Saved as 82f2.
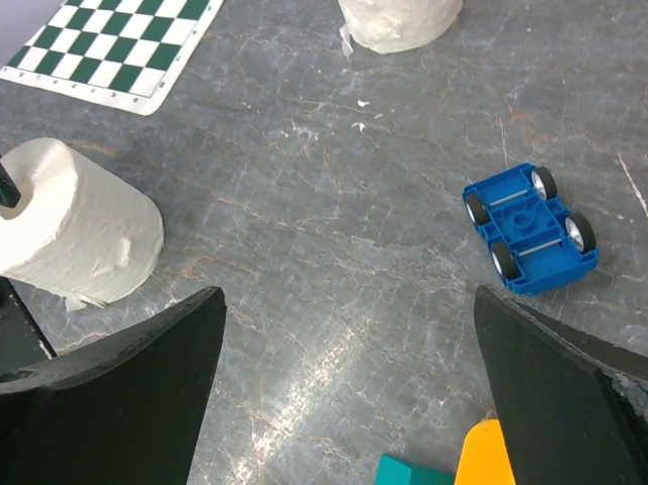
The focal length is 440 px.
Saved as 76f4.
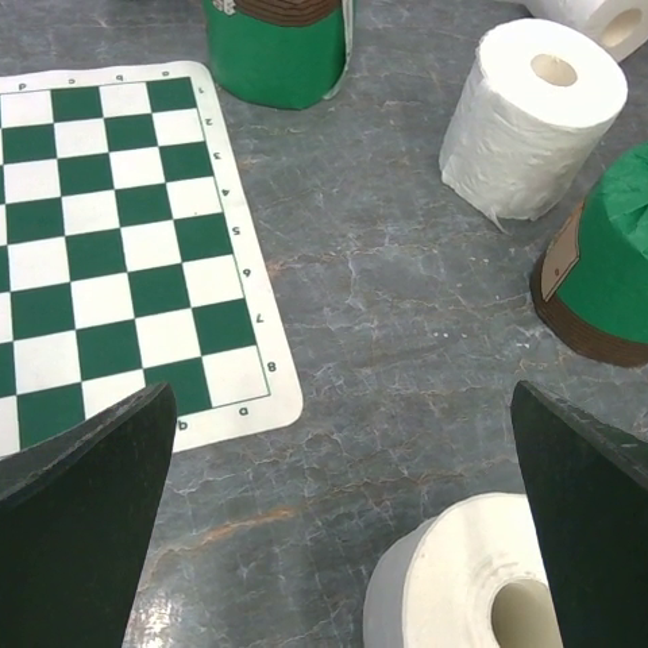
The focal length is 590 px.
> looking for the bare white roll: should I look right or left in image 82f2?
left
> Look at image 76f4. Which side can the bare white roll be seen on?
right
